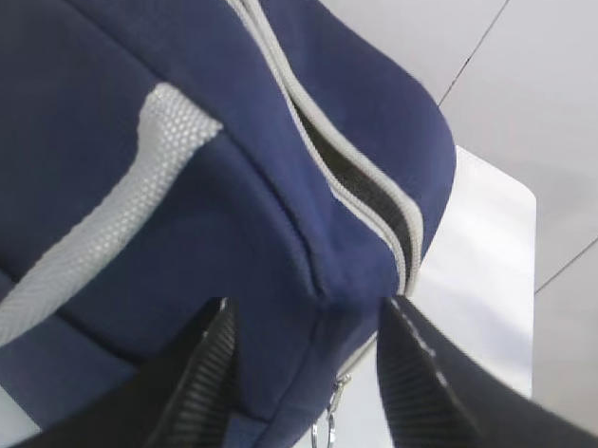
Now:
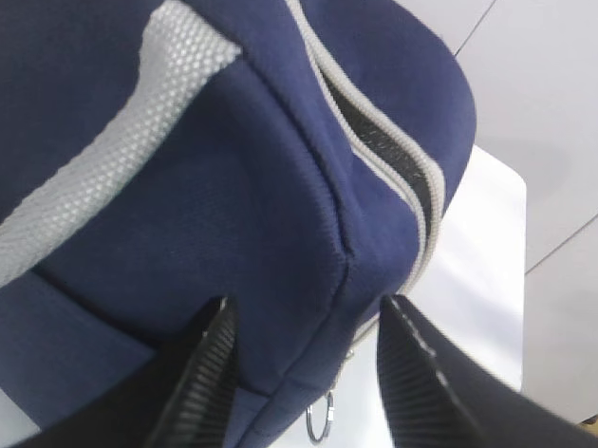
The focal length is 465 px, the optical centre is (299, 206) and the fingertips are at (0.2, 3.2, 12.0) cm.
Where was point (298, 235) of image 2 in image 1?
[277, 281]
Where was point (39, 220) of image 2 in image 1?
[57, 273]
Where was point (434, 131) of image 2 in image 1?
[412, 170]
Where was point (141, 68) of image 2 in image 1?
[139, 143]
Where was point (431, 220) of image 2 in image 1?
[411, 254]
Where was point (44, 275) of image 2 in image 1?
[63, 317]
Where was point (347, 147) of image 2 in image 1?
[327, 194]
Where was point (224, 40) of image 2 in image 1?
[207, 118]
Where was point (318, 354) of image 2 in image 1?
[306, 384]
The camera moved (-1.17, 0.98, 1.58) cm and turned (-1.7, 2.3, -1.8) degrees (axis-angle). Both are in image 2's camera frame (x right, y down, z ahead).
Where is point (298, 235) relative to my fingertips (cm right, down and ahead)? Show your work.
Match in image 1: (277, 281)
Lens distortion: small
Corrected for the turn = (277, 281) rotated by (1.7, -2.3, 1.8) degrees = (256, 266)
Shift in x = 256 - 298 = -42 px
Pixels from centre = 256 - 299 = -43 px
Depth = (focal length · move right - pixels from centre · move ahead) / shift = (465 · (-1.17) - (-43) · 1.58) / (-42) = (-544.05 - (-67.94)) / (-42) = -476.11 / (-42) = 11.3 cm
Right of the camera = (x - centre x) · depth / focal length = (298 - 299) · 11.3 / 465 = 0.0 cm
Down from the camera = (y - centre y) · depth / focal length = (235 - 206) · 11.3 / 465 = 0.7 cm
Offset = (right, down, depth) - fingertips = (0.0, 0.7, 11.3) - (0.2, 3.2, 12.0) = (-0.2, -2.5, -0.7) cm
Between the fingers? no
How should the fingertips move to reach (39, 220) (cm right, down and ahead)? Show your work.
Match in image 1: (57, 273)
Lens distortion: small
Corrected for the turn = (57, 273) rotated by (1.7, -2.3, 1.8) degrees = (32, 252)
Shift in y = 252 - 220 = 32 px
Pixels from centre = 252 - 206 = 46 px
Depth = (focal length · move down - pixels from centre · move ahead) / shift = (465 · 0.98 - 46 · 1.58) / 32 = (455.7 - 72.68) / 32 = 383.02 / 32 = 12.0 cm
Right of the camera = (x - centre x) · depth / focal length = (39 - 299) · 12.0 / 465 = -6.7 cm
Down from the camera = (y - centre y) · depth / focal length = (220 - 206) · 12.0 / 465 = 0.4 cm
Offset = (right, down, depth) - fingertips = (-6.7, 0.4, 12.0) - (0.2, 3.2, 12.0) = (-6.9, -2.8, 0.0) cm
Between the fingers? no
